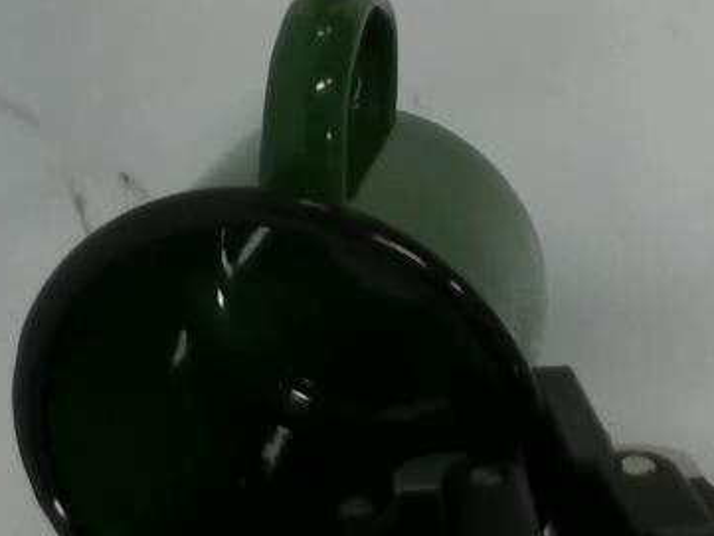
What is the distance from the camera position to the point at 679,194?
0.266 metres

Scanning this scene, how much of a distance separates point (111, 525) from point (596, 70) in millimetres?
146

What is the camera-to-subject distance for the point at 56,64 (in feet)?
1.016

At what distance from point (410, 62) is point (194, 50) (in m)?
0.056

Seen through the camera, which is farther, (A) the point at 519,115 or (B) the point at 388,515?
(A) the point at 519,115

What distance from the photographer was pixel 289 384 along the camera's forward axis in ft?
0.772

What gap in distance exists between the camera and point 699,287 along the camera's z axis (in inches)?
10.43

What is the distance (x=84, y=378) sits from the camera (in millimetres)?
203

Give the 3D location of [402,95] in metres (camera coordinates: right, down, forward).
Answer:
(0.011, -0.041, 0.283)

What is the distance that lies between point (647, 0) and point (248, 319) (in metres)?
0.115

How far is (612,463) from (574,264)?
12.3 centimetres

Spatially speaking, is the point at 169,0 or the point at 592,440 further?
the point at 169,0

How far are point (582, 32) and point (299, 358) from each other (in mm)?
101

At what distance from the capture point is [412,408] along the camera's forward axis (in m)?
0.235

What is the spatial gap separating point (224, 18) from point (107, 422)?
12.4cm

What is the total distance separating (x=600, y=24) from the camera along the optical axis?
0.270 meters

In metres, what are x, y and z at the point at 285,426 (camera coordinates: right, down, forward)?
(-0.014, 0.031, 0.235)

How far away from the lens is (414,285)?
16.8 centimetres

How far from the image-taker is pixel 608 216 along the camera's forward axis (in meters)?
0.270

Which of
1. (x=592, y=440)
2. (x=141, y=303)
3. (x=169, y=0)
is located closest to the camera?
(x=592, y=440)

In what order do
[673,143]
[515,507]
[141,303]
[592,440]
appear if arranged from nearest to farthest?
[515,507] < [592,440] < [141,303] < [673,143]

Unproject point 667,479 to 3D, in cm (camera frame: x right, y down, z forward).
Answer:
(3.8, 2.6, 14.8)

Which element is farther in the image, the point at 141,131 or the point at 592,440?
the point at 141,131
